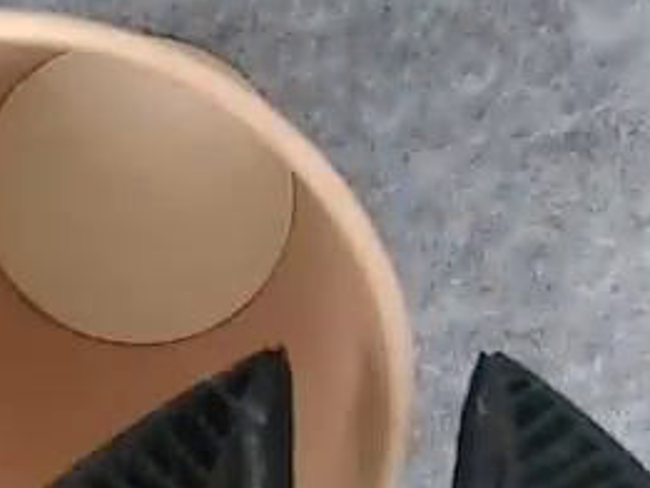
> What's the range from the camera to pixel (x=359, y=115)? Reply in plain English.
Pixel (x=359, y=115) sits about 18.6 centimetres away.
> How far does pixel (x=31, y=247) lie from the point of view of this shot? Reply in plain English.
It's 18.8 centimetres away.
> What's the depth of pixel (x=544, y=195) in this frame? Reply in plain English.
It's about 19.1 centimetres away.
> Camera-to-pixel (x=120, y=362) range? Reply in plain English.
It's 19.3 centimetres away.
> How far is pixel (x=516, y=51) from me, looking through this camera? Reply in plain English.
Approximately 18.4 centimetres.
> How far does the camera sit from pixel (x=26, y=337)? Reply in plain English.
18.4 centimetres, roughly.
